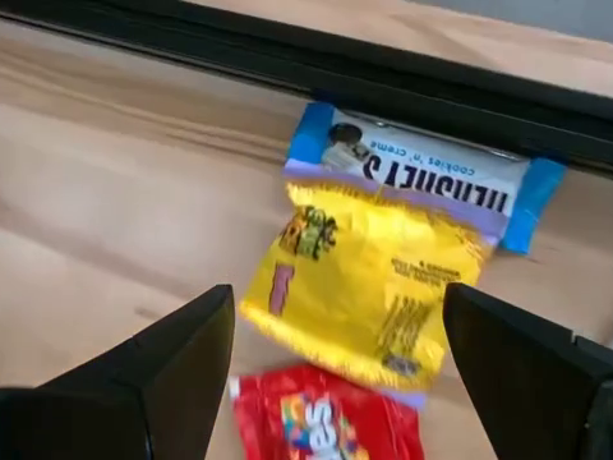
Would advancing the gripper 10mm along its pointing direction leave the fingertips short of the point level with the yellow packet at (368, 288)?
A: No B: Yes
B
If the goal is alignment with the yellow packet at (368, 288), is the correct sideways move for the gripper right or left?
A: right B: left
A
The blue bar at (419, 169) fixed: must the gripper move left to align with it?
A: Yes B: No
B
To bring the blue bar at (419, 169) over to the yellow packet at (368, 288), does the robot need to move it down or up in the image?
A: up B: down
B
